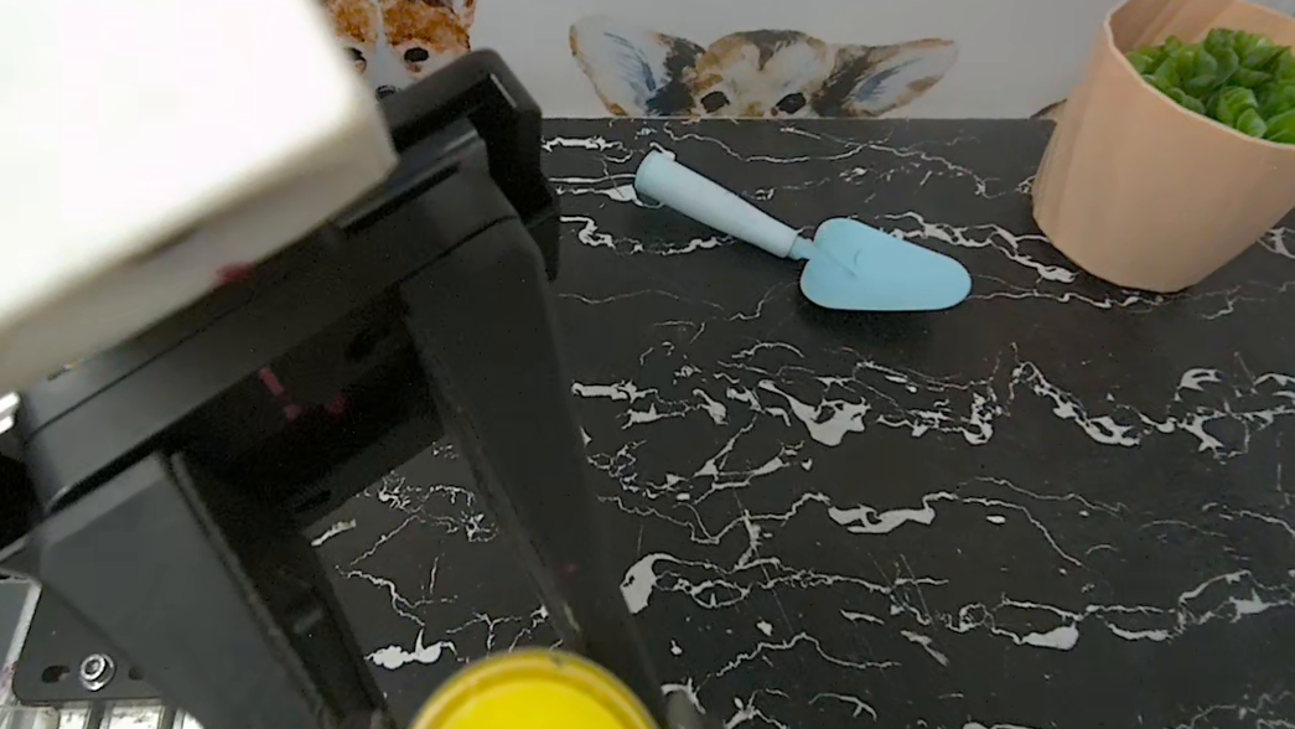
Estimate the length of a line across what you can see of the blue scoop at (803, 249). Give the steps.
Physical size ≈ 18.9 cm
Edges: (636, 188), (952, 305)
Size in the image = √((952 − 636)² + (305 − 188)²) = 337 px
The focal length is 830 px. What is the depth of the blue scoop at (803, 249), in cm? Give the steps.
Distance = focal length × physical size / size in the image = 830 × 18.9 / 337 = 46.5 cm
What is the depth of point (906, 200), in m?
0.535
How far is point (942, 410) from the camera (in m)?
0.442
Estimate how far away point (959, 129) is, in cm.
58.0
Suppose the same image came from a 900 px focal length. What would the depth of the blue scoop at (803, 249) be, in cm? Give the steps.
Distance = focal length × physical size / size in the image = 900 × 18.9 / 337 = 50.5 cm
